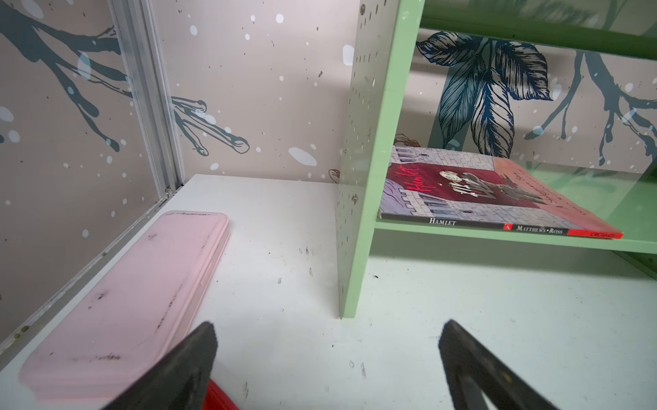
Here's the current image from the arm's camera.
gripper tip distance to the pink case at (x=133, y=316): 19 cm
TCP correction for the cover at (x=450, y=188): 11 cm to the right, 0 cm up
range to the cover at (x=450, y=188): 21 cm
